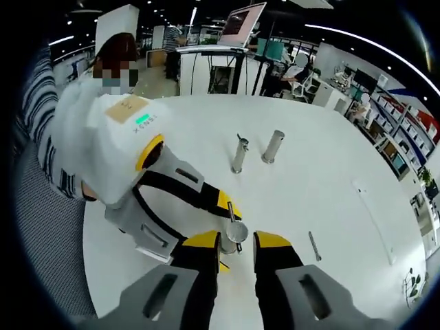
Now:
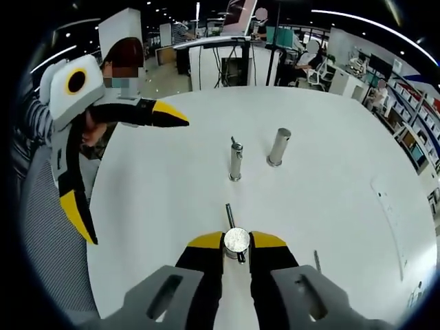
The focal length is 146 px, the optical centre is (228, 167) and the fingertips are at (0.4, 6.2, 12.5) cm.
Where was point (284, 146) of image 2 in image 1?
[278, 146]
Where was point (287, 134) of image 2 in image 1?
[282, 135]
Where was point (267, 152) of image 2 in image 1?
[262, 151]
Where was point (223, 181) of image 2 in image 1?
[225, 172]
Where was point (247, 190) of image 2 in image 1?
[247, 181]
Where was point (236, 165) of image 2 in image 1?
[240, 158]
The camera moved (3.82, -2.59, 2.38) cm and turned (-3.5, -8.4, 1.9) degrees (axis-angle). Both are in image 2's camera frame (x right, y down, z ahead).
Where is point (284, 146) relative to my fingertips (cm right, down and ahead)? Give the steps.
Same point in image 1: (278, 146)
Lens distortion: small
Without the rotation = (278, 146) rotated by (3.5, 8.4, -1.9) degrees = (303, 133)
Shift in x = 303 - 284 = 19 px
Pixels from centre = 303 - 228 = 75 px
Depth = (focal length * move right - pixels from centre * move ahead) / shift = (146 * 3.82 - 75 * 2.38) / 19 = (557.72 - 178.5) / 19 = 379.22 / 19 = 20.0 cm
Right of the camera ~ 8.0 cm
Down from the camera ~ -3.1 cm
From the fingertips = (right, down, depth) - fingertips = (8.0, -3.1, 20.0) - (0.4, 6.2, 12.5) = (7.6, -9.3, 7.5) cm
Between the fingers? no
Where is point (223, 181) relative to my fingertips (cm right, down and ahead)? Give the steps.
Same point in image 1: (225, 172)
Lens distortion: small
Without the rotation = (225, 172) rotated by (3.5, 8.4, -1.9) degrees = (247, 163)
Shift in x = 247 - 223 = 24 px
Pixels from centre = 247 - 228 = 19 px
Depth = (focal length * move right - pixels from centre * move ahead) / shift = (146 * 3.82 - 19 * 2.38) / 24 = (557.72 - 45.22) / 24 = 512.5 / 24 = 21.4 cm
Right of the camera ~ -0.8 cm
Down from the camera ~ 1.9 cm
From the fingertips = (right, down, depth) - fingertips = (-0.8, 1.9, 21.4) - (0.4, 6.2, 12.5) = (-1.2, -4.3, 8.9) cm
Between the fingers? no
